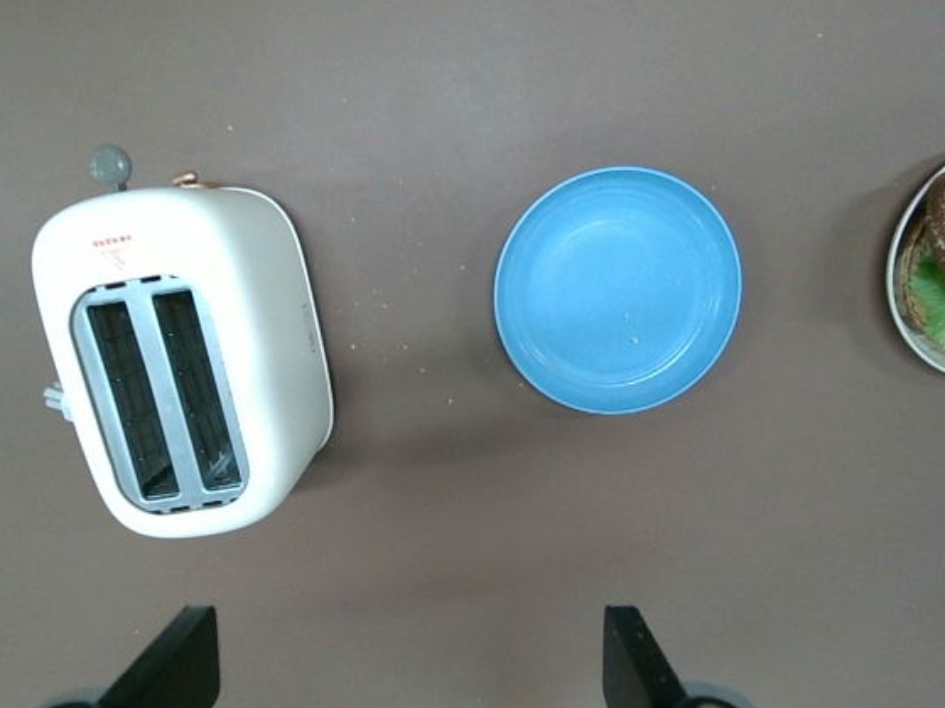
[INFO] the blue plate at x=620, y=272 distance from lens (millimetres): 538
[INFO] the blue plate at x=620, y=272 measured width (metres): 0.197
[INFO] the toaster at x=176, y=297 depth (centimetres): 41.2
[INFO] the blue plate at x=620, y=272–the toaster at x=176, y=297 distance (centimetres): 33.8
